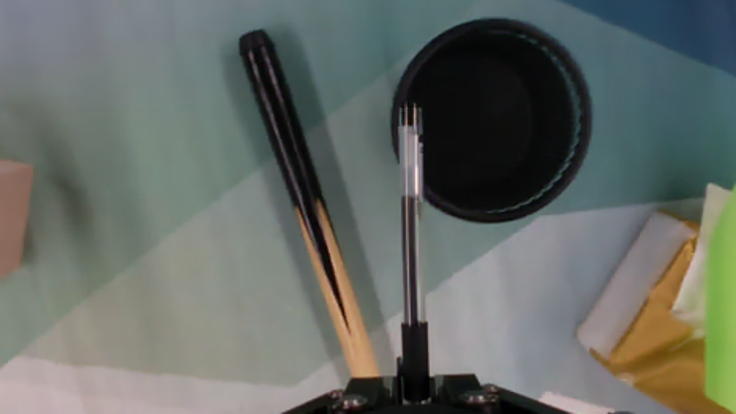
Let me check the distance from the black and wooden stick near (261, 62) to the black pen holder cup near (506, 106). I get 13.9 centimetres.
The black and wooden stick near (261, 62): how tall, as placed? I'd say 1.7 centimetres.
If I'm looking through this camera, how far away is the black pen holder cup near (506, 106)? About 41.0 centimetres from the camera.
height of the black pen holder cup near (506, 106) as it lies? It stands 9.4 centimetres high.
